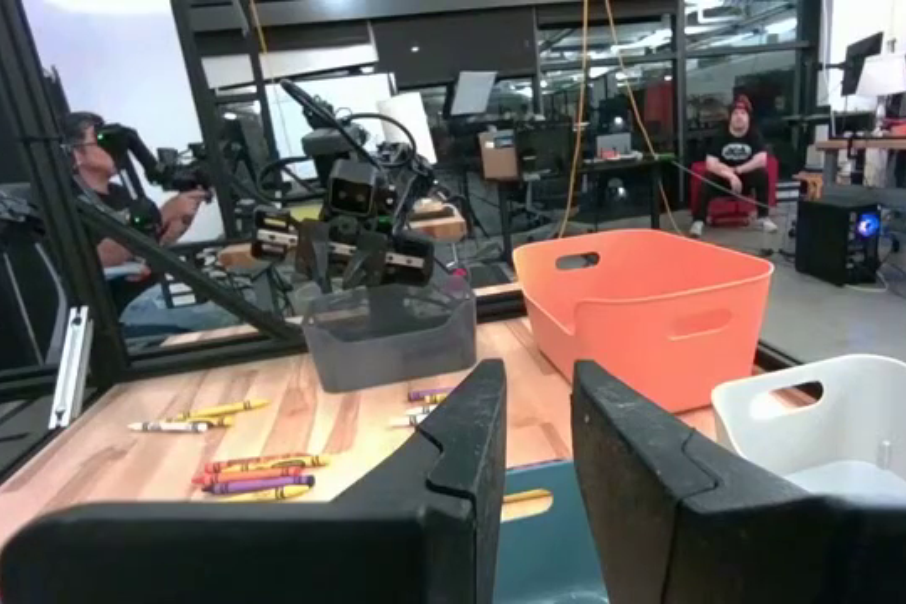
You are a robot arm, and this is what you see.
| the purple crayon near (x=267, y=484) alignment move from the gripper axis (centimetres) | left by 19.5 and down by 23.4 |
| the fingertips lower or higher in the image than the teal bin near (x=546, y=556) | higher |
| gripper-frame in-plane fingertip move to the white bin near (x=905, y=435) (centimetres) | right by 25.9 and down by 15.3 |
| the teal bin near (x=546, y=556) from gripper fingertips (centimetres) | 22.3 |
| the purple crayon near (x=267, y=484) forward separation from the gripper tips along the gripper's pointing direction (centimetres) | 26.0 |
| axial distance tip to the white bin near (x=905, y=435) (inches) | 8.2 |
